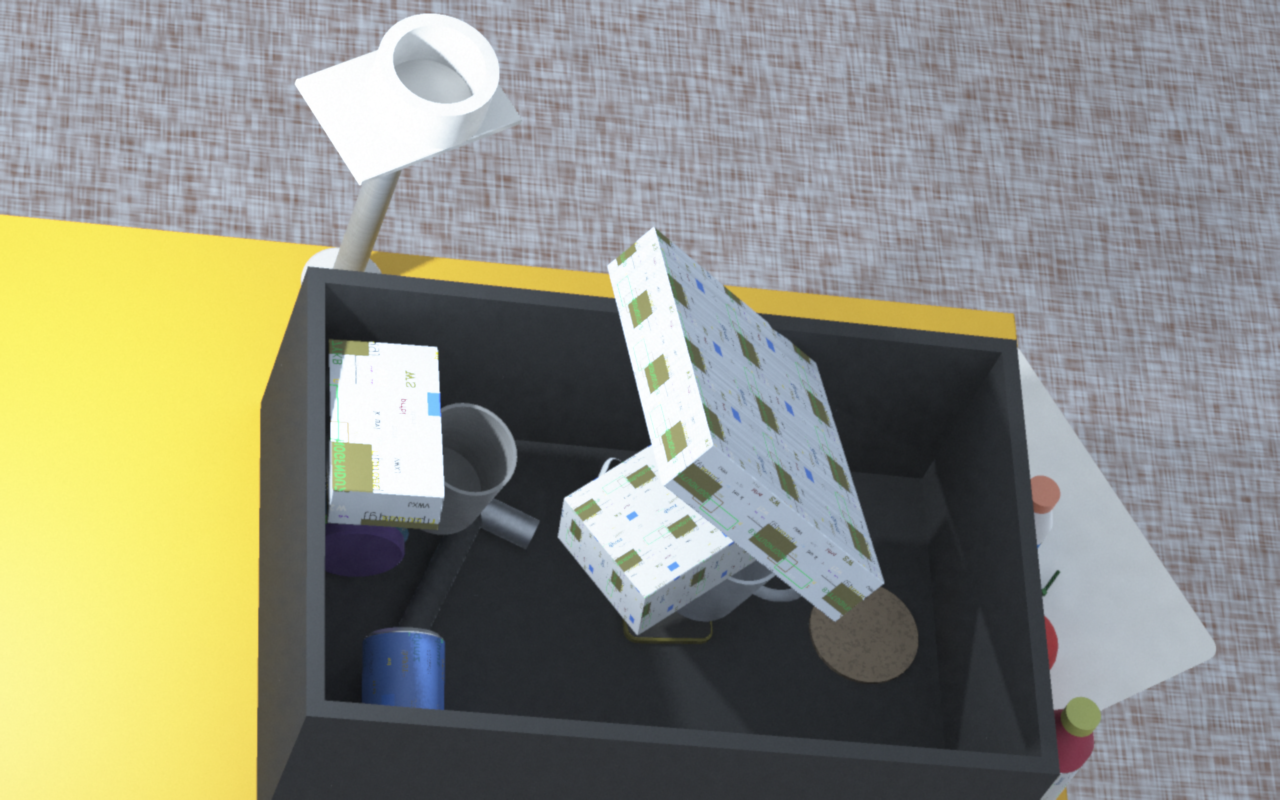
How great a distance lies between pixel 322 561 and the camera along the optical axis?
10.275ft

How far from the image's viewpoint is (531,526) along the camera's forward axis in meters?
3.419

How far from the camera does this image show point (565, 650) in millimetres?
3397

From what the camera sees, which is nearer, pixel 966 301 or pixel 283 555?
pixel 283 555

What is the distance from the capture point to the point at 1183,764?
440.3cm

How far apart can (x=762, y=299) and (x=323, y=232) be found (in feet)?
3.141

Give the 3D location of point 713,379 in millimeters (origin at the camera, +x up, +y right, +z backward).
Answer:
(16, 57, -3145)

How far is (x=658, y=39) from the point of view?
4721mm

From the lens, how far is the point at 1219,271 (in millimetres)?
4757

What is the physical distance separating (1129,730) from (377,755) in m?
1.478

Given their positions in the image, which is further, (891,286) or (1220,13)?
(1220,13)

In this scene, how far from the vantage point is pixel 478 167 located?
456.6 centimetres

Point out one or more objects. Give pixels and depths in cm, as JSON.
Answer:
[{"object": "box", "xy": [383, 435], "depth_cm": 320.7}]

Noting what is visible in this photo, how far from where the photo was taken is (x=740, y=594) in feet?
11.009

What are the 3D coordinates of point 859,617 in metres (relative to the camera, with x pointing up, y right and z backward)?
(-0.186, 0.187, -3.481)

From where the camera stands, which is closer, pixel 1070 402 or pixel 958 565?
pixel 958 565

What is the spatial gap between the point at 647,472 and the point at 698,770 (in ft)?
0.843

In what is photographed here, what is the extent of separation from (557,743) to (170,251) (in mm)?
643
